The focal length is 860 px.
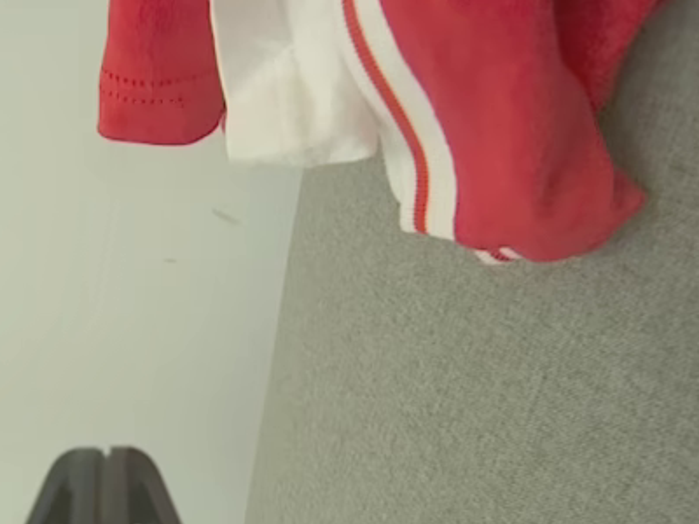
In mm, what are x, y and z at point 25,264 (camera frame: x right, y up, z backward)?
(-212, 1, -549)

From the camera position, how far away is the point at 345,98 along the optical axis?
0.643 feet

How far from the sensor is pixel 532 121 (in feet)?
0.57

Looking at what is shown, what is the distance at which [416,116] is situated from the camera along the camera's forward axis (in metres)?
0.19

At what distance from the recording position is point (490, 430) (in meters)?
0.24

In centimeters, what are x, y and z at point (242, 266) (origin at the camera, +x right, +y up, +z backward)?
(-7.3, -0.2, -59.7)

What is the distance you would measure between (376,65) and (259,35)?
2.5 cm

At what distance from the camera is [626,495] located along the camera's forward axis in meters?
0.19

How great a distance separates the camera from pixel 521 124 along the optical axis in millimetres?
175

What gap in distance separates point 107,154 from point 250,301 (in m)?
0.14

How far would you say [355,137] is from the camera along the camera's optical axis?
0.20m

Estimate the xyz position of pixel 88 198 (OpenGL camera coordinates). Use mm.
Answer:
(-168, 44, -550)

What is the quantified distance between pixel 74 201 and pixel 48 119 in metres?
0.05

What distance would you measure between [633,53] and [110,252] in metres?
0.42

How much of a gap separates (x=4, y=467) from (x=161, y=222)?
21.5 centimetres

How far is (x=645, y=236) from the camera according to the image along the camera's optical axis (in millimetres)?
195

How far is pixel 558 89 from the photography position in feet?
0.57

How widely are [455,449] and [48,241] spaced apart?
14.75 inches
